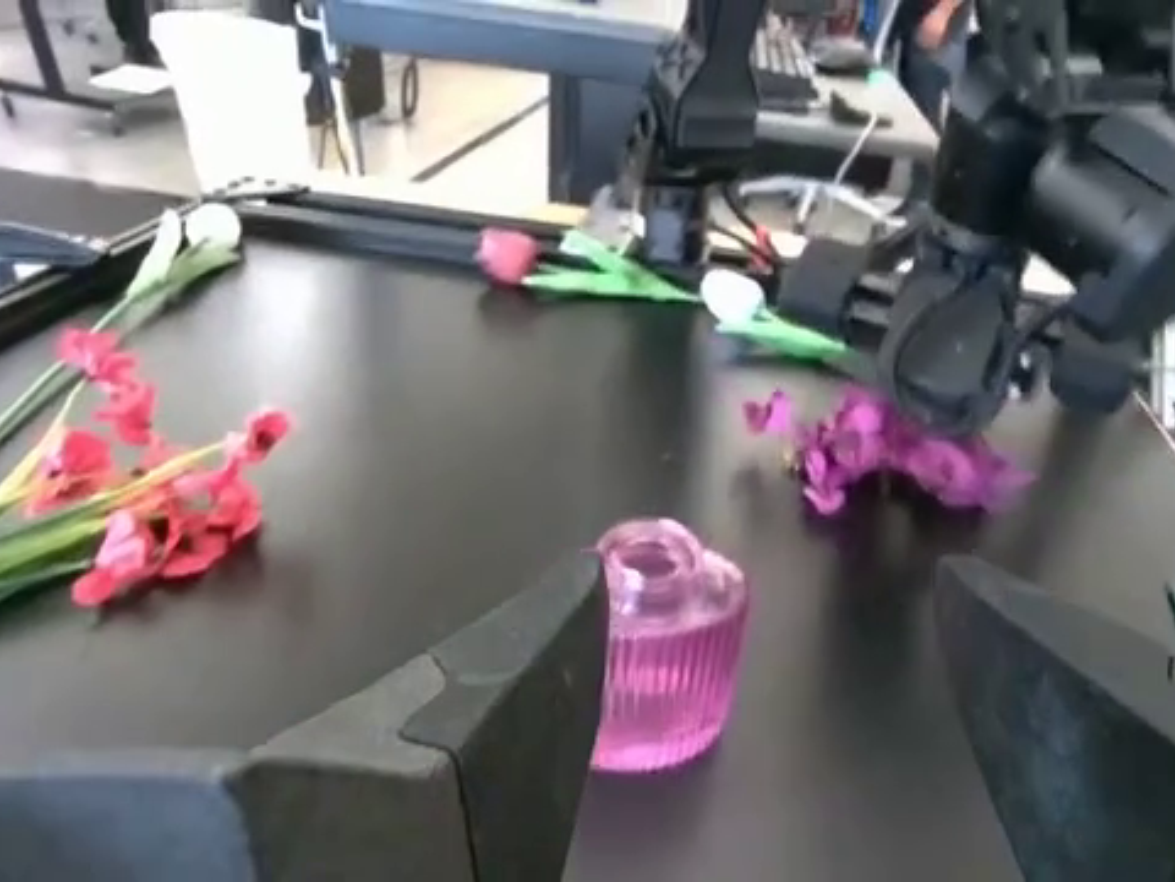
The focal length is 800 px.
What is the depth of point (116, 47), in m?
3.629
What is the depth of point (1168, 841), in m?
0.062
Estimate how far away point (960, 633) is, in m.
0.098
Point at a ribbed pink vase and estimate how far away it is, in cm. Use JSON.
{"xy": [679, 589], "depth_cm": 24.3}
